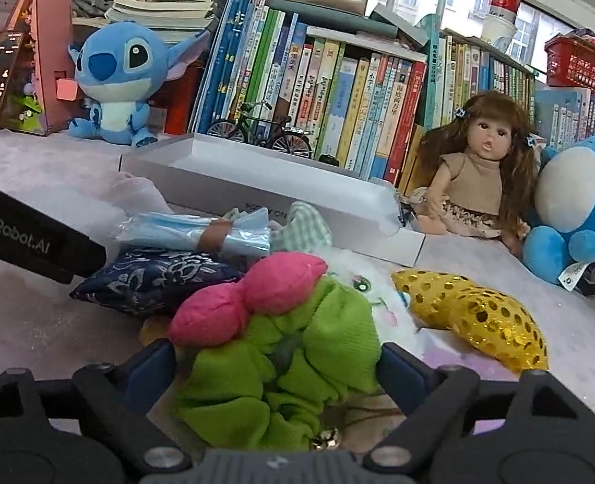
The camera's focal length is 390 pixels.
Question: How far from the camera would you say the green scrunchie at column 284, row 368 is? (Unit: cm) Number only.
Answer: 15.4

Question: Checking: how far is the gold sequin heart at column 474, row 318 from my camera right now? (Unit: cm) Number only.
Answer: 17.4

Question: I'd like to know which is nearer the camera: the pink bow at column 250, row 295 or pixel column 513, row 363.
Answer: pink bow at column 250, row 295

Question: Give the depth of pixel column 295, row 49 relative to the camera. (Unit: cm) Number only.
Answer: 59.9

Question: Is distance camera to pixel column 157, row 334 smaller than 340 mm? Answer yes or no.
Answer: Yes

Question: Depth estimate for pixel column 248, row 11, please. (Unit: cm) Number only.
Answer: 55.7

